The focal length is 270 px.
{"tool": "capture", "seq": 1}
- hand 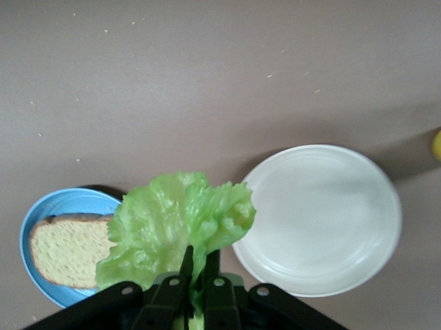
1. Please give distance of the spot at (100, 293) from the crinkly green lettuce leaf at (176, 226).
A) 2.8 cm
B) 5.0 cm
B) 5.0 cm
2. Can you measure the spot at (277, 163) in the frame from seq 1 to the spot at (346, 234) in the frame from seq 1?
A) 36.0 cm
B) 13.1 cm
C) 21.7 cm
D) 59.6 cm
B) 13.1 cm
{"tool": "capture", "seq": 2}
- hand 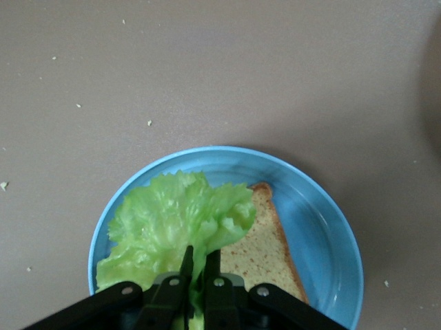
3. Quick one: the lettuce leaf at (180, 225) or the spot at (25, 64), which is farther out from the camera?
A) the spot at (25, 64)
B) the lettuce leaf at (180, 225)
A) the spot at (25, 64)
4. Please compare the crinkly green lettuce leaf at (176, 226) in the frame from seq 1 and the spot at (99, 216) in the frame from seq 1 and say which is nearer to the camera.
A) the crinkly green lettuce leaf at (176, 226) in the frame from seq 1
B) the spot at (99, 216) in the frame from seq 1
A) the crinkly green lettuce leaf at (176, 226) in the frame from seq 1
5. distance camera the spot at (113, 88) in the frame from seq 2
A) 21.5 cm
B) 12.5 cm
A) 21.5 cm
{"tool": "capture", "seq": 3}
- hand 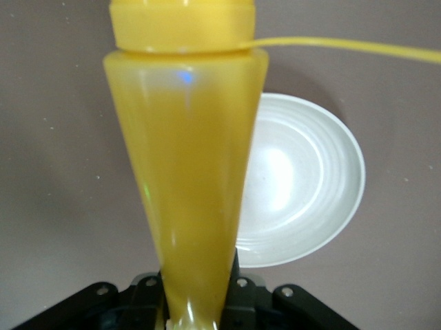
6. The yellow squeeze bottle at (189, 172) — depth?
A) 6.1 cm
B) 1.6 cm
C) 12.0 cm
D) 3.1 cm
C) 12.0 cm
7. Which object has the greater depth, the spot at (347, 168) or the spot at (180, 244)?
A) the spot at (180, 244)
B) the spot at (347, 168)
B) the spot at (347, 168)
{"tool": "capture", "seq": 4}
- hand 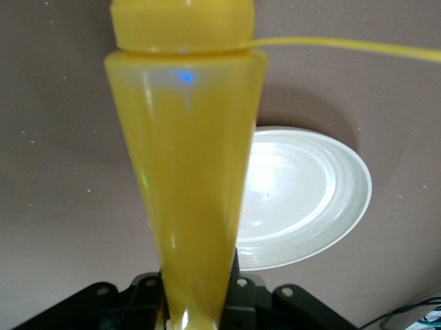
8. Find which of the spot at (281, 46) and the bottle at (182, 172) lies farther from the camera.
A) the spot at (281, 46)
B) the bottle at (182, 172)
A) the spot at (281, 46)
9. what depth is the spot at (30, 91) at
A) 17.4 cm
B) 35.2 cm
A) 17.4 cm
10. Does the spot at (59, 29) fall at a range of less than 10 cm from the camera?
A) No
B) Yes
A) No
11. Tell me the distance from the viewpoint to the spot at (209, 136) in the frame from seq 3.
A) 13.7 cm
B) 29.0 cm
A) 13.7 cm
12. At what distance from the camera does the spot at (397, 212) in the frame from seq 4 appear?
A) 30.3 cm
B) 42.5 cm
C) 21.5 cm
A) 30.3 cm
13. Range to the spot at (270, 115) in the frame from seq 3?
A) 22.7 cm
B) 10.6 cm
A) 22.7 cm
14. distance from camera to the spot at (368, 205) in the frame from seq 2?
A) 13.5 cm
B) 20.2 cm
B) 20.2 cm
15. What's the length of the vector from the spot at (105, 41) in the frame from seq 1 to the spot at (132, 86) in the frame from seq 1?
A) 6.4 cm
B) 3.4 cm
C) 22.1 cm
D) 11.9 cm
A) 6.4 cm
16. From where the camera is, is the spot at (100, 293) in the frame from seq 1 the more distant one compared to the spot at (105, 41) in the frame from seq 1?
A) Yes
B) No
B) No
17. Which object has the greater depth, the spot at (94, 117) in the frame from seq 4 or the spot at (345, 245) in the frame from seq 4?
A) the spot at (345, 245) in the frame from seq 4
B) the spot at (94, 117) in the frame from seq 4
A) the spot at (345, 245) in the frame from seq 4
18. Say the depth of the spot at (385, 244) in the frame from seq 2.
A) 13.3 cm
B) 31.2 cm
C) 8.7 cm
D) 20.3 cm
D) 20.3 cm
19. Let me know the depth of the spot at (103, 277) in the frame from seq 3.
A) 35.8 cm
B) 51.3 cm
A) 35.8 cm
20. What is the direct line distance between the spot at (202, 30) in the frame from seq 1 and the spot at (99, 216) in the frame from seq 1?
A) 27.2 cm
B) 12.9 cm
A) 27.2 cm
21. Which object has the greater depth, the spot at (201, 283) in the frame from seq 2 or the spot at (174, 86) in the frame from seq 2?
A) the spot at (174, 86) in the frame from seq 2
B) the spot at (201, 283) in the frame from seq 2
A) the spot at (174, 86) in the frame from seq 2
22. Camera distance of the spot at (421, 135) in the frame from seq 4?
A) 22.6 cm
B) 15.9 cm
A) 22.6 cm
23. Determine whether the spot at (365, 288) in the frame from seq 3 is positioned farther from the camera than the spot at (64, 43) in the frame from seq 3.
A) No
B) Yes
B) Yes
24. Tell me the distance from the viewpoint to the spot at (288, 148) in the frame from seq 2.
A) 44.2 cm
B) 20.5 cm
B) 20.5 cm
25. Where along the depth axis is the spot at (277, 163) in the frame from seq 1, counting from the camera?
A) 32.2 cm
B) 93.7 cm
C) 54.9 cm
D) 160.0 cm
A) 32.2 cm
